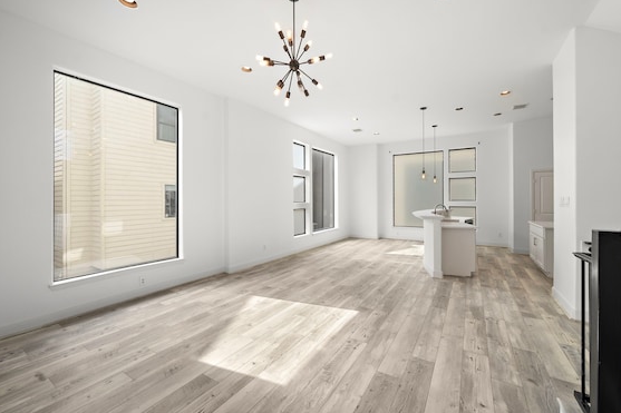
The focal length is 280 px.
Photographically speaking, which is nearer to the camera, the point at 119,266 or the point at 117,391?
the point at 117,391

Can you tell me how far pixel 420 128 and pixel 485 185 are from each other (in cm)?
249

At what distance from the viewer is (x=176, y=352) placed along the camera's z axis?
104 inches

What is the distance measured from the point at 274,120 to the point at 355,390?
5489 mm

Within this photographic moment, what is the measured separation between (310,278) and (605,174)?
4.03 metres

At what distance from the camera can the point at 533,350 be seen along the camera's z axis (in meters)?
2.44

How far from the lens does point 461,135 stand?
26.1ft

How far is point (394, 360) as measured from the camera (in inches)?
94.1

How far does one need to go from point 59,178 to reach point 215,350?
272cm

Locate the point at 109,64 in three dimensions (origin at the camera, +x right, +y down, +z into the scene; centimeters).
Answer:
(-255, -183, 374)

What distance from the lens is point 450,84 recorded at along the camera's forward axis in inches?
173

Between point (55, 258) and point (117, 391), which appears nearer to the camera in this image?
point (117, 391)

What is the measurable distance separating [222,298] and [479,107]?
5.89m

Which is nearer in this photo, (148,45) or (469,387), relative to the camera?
(469,387)

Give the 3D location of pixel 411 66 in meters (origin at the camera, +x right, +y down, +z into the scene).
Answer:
(1.43, -1.97, 3.84)

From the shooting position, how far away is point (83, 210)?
3.69 metres

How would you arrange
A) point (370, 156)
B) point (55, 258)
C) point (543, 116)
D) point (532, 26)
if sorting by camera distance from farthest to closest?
point (370, 156) > point (543, 116) > point (55, 258) > point (532, 26)

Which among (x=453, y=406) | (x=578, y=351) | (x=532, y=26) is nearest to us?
(x=453, y=406)

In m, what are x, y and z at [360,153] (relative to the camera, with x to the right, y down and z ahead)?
(1.76, -1.85, 9.61)

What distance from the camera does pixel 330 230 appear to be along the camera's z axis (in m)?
8.79

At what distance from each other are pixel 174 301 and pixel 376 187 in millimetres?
7013

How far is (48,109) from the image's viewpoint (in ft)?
10.8

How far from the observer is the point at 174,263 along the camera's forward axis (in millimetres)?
4557
